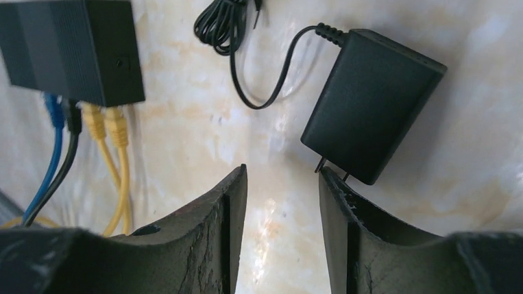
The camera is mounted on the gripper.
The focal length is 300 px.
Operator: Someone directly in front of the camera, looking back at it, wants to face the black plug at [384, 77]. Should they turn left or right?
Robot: left
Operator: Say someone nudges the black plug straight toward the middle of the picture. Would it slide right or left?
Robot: left
